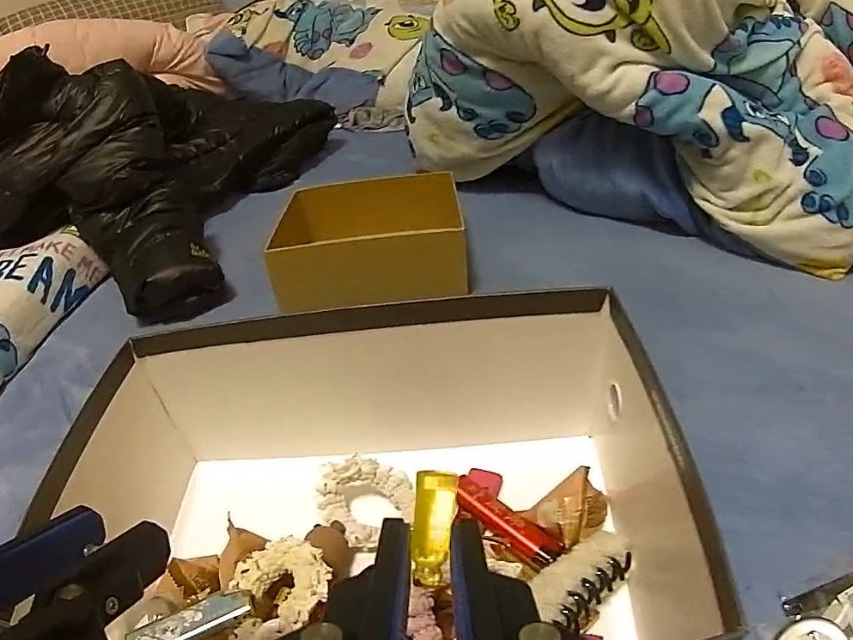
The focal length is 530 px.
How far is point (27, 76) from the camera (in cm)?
48.2
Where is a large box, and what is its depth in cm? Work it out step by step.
Pixel: (386, 240)
Edge pixels: (265, 252), (464, 231)
Size in the image = sqrt((464 - 265)^2 + (252 - 231)^2) = 200 px
Actual size: about 19.1 cm
Depth = focal length * actual size / size in the image = 530 * 19.1 / 200 = 50.6 cm
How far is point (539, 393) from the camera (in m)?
0.332
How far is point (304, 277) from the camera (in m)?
0.500
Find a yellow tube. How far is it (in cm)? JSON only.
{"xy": [434, 511], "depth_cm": 12.3}
